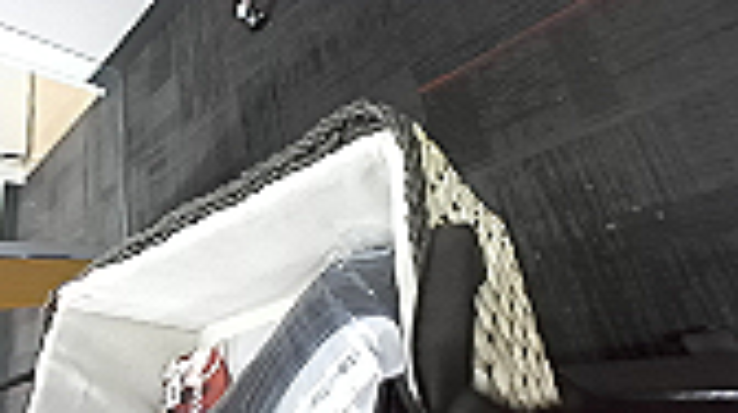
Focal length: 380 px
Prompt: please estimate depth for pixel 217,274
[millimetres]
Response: 342 mm.

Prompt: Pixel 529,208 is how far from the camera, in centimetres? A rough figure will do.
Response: 72 cm.

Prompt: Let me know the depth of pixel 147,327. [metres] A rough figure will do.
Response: 0.40 m.

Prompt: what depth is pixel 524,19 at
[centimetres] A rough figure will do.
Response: 77 cm.

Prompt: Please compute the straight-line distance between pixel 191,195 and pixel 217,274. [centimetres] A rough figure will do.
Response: 118 cm.

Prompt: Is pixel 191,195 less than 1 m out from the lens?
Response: No.

